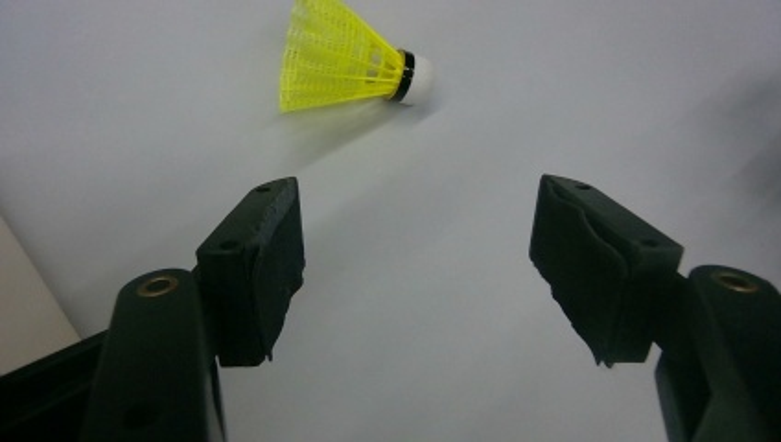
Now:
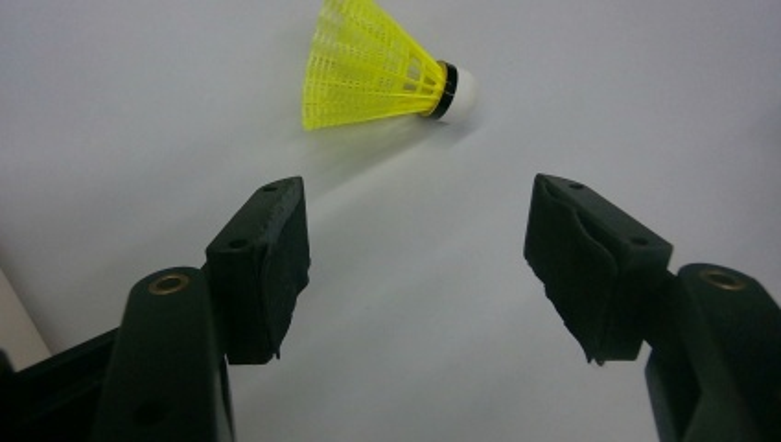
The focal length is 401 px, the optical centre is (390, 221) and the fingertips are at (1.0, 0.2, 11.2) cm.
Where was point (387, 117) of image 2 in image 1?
[354, 99]
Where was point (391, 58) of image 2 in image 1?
[354, 46]
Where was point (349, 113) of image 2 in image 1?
[320, 96]
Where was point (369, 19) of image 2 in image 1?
[331, 11]
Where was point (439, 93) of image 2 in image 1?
[398, 76]
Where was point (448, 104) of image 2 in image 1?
[407, 86]
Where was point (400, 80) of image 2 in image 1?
[363, 65]
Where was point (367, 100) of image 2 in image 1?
[336, 84]
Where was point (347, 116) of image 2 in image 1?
[318, 100]
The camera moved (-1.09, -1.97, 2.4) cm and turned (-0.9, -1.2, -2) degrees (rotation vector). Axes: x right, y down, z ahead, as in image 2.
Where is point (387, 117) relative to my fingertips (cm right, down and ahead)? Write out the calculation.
Match in image 1: (354, 99)
Lens distortion: small
Corrected for the turn = (354, 99) rotated by (0.9, 1.2, 2) degrees = (367, 91)
Disparity in y = 91 - 117 = -26 px
Pixels from centre = 91 - 221 = -130 px
Depth = (focal length * move down - pixels from centre * move ahead) / disparity = (401 * (-1.97) - (-130) * 2.4) / (-26) = (-789.97 - (-312)) / (-26) = -477.97 / (-26) = 18.4 cm
Right of the camera = (x - centre x) * depth / focal length = (387 - 390) * 18.4 / 401 = -0.1 cm
Down from the camera = (y - centre y) * depth / focal length = (117 - 221) * 18.4 / 401 = -4.8 cm
From the fingertips = (right, down, depth) - fingertips = (-0.1, -4.8, 18.4) - (1.0, 0.2, 11.2) = (-1.1, -5.0, 7.2) cm
Between the fingers? no
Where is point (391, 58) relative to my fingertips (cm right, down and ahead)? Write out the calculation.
Match in image 1: (354, 46)
Lens distortion: small
Corrected for the turn = (354, 46) rotated by (0.9, 1.2, 2) degrees = (368, 38)
Disparity in x = 368 - 391 = -23 px
Pixels from centre = 368 - 390 = -22 px
Depth = (focal length * move right - pixels from centre * move ahead) / disparity = (401 * (-1.09) - (-22) * 2.4) / (-23) = (-437.09 - (-52.8)) / (-23) = -384.29 / (-23) = 16.7 cm
Right of the camera = (x - centre x) * depth / focal length = (391 - 390) * 16.7 / 401 = 0.0 cm
Down from the camera = (y - centre y) * depth / focal length = (58 - 221) * 16.7 / 401 = -6.8 cm
From the fingertips = (right, down, depth) - fingertips = (0.0, -6.8, 16.7) - (1.0, 0.2, 11.2) = (-1.0, -7.0, 5.5) cm
Between the fingers? no
